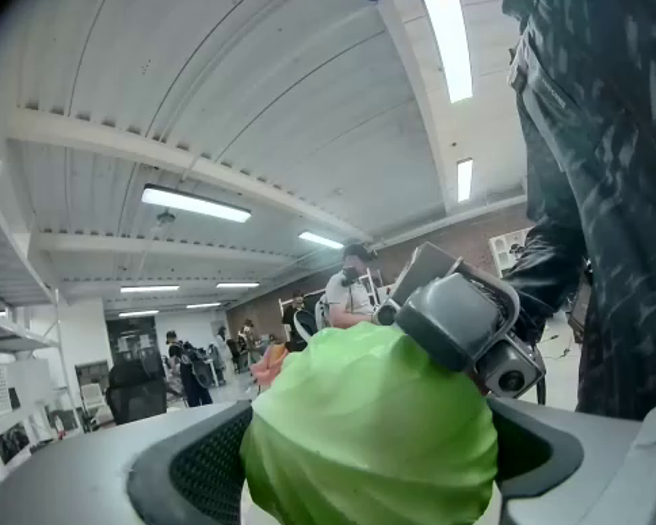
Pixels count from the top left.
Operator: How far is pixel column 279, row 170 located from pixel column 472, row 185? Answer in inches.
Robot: ~127.8 inches
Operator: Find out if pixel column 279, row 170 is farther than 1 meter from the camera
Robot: Yep
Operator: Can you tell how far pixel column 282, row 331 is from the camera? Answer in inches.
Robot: ~211.9 inches
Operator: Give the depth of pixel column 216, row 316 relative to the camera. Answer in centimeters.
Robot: ~570.8 centimeters
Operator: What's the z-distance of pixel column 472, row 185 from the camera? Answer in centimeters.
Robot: ~313.3 centimeters
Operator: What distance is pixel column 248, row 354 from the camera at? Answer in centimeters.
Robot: ~447.8 centimeters
